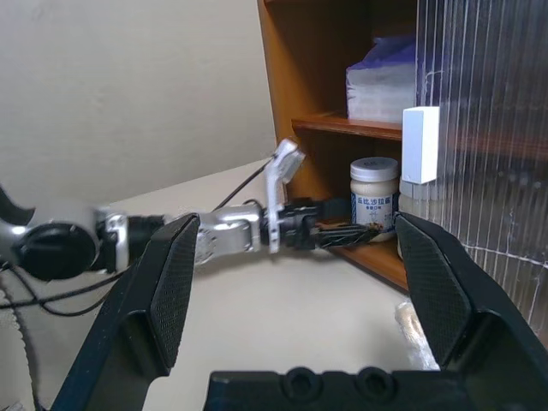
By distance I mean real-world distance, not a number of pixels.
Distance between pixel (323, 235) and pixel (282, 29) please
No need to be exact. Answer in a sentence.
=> The straight-line distance between pixel (323, 235) and pixel (282, 29) is 25 centimetres.
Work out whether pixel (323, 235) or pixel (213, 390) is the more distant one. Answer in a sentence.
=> Of pixel (323, 235) and pixel (213, 390), the one with the larger depth is pixel (323, 235).
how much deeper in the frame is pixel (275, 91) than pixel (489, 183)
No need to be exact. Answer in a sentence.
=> The depth of pixel (275, 91) exceeds that of pixel (489, 183) by 17 centimetres.
